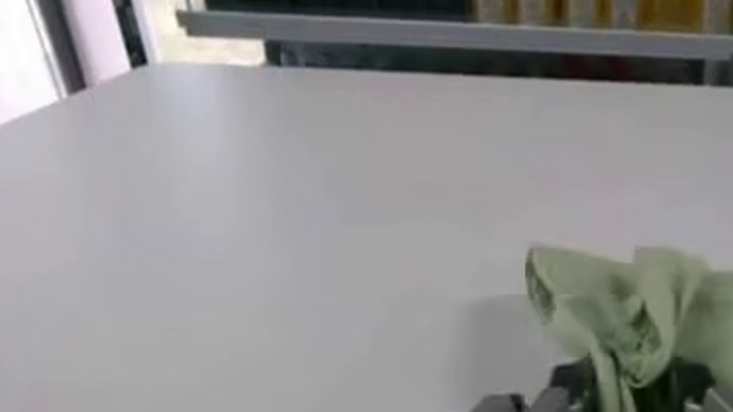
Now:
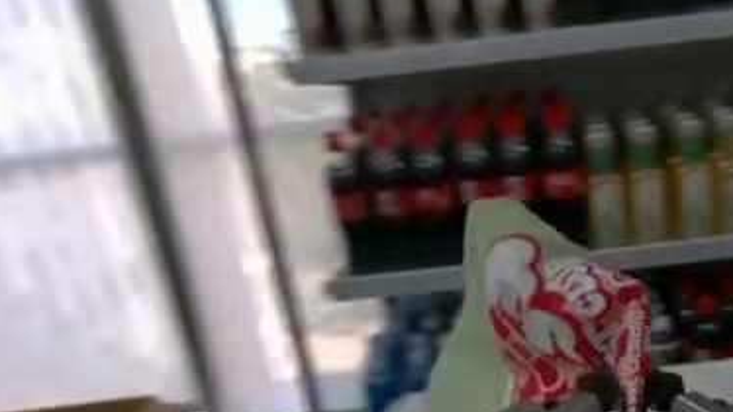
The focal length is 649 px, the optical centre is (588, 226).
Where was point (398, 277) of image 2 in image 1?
[257, 19]
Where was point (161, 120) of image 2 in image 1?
out of view
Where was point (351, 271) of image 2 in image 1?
[204, 6]
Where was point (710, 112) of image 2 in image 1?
out of view
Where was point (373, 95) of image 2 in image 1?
out of view
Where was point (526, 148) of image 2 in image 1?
out of view
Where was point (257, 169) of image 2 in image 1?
out of view
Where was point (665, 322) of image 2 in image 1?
hidden
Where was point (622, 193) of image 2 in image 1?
out of view
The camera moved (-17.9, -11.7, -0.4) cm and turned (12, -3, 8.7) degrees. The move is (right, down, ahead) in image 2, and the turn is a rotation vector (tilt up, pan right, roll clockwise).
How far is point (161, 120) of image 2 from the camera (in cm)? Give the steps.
Match in image 1: out of view, so can't triangulate
Depth by eye ≈ 169.8 cm
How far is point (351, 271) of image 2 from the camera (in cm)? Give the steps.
Match in image 1: (204, 6)
Lens distortion: small
Without the rotation = (204, 6) rotated by (-12, 3, -8.7) degrees = (245, 206)
Shift in x = 245 - 351 = -106 px
Pixels from centre = 245 - 588 = -343 px
Depth = (focal length · move right - pixels from centre · move ahead) / shift = (649 · (-17.9) - (-343) · (-0.4)) / (-106) = (-11617.1 - 137.2) / (-106) = -11754.3 / (-106) = 110.9 cm
